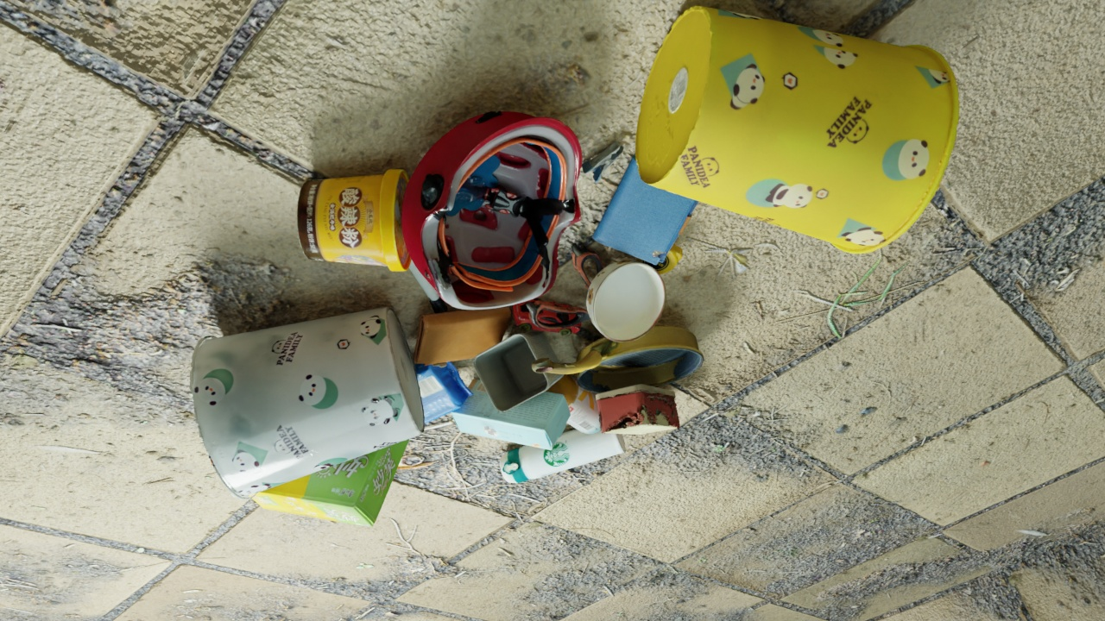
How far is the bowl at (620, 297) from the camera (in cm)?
109.0
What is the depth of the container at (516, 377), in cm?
115.9
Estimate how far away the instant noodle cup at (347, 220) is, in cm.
92.5
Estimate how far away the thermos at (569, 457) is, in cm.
142.7
